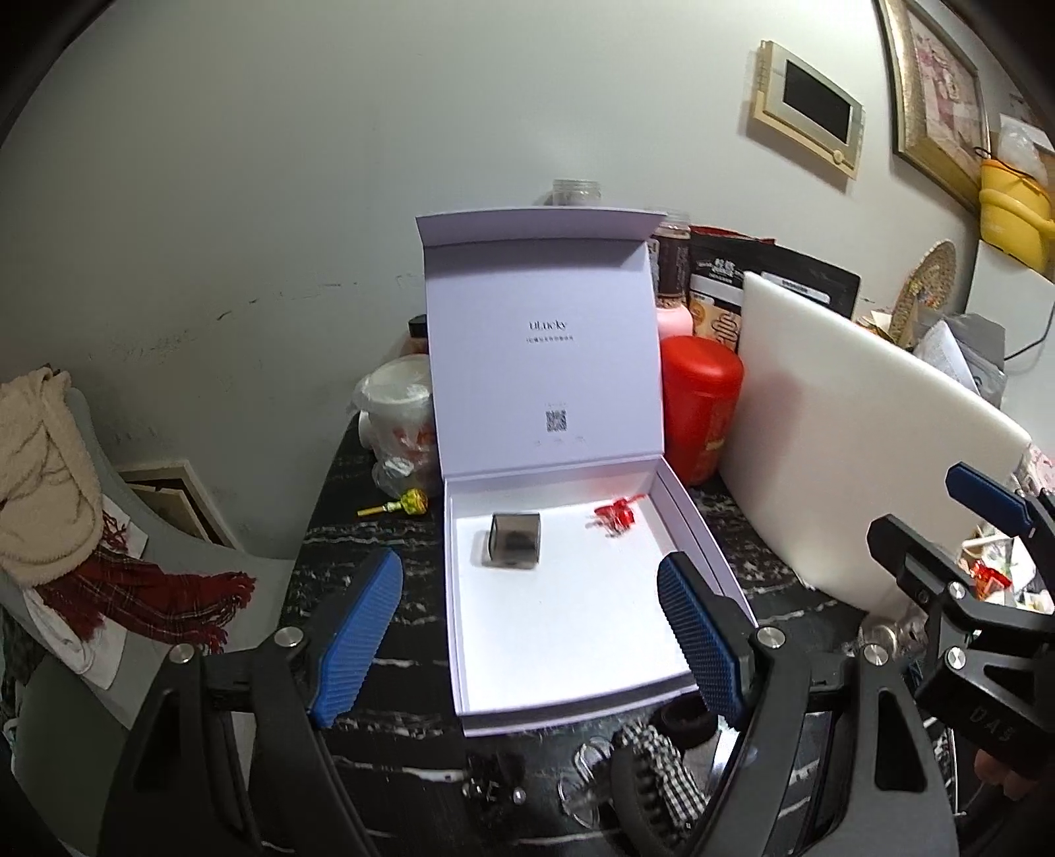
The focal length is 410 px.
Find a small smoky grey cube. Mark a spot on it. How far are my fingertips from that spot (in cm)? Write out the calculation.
Where the fingertips would meet: pixel (525, 551), depth ≈ 13.1 cm
Small smoky grey cube: pixel (516, 539), depth ≈ 35.2 cm
Forward = object depth - fingertip depth = 35.2 - 13.1 = 22.1 cm
Right of the fingertips ≈ -0.8 cm
Down from the fingertips ≈ 4.8 cm
Total distance = √(forward² + right² + down²) = √(22.1² + (-0.8)² + 4.8²) = 22.6 cm
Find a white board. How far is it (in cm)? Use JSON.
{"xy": [851, 475], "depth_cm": 26.7}
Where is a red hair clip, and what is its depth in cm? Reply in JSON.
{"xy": [617, 516], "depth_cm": 38.9}
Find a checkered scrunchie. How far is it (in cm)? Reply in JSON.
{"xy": [657, 772], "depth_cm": 18.1}
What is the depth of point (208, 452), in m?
0.617
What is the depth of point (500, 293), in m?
0.358
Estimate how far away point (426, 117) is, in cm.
36.5
